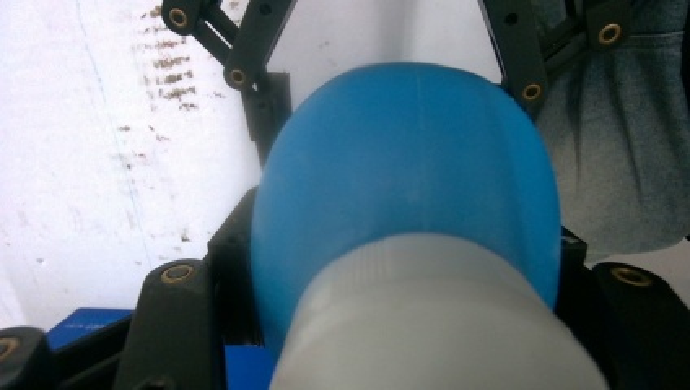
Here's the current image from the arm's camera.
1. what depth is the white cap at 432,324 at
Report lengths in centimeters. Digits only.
5.3
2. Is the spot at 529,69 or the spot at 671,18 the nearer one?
spot at 529,69
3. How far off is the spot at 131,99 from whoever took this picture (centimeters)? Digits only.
27.2
